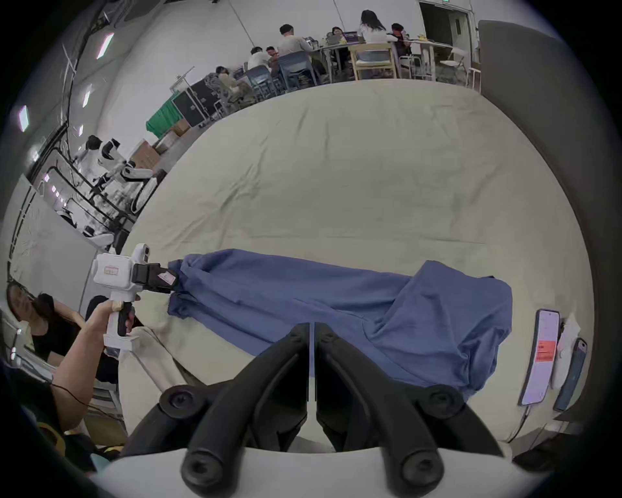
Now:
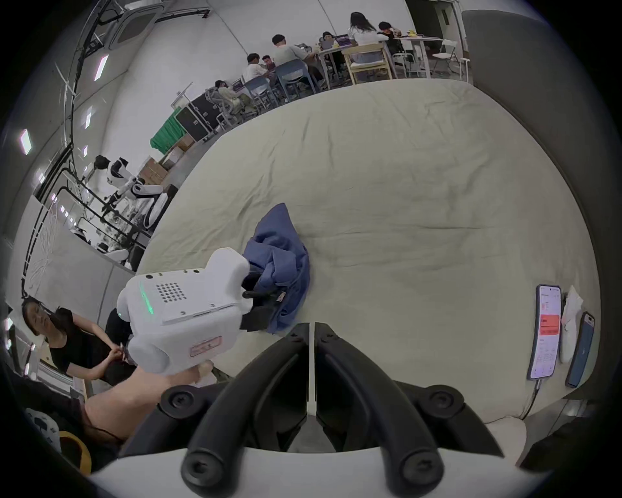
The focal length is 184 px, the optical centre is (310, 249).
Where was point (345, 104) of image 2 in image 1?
[346, 99]
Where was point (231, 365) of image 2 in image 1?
[204, 373]
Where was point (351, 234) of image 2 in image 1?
[342, 238]
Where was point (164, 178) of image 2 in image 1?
[156, 163]
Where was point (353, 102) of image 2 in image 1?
[355, 97]
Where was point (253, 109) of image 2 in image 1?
[252, 98]
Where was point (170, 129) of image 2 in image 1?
[167, 112]
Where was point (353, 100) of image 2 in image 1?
[355, 95]
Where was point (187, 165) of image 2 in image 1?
[179, 150]
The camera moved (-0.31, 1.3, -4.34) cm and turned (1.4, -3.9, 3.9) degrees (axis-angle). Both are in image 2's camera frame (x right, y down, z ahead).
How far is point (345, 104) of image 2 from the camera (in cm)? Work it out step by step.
Same point in image 1: (346, 99)
Lens distortion: too large to triangulate
Depth ≈ 69.1 cm
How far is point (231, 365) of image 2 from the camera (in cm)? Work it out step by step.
Same point in image 1: (204, 373)
Lens distortion: too large to triangulate
Depth ≈ 31.5 cm
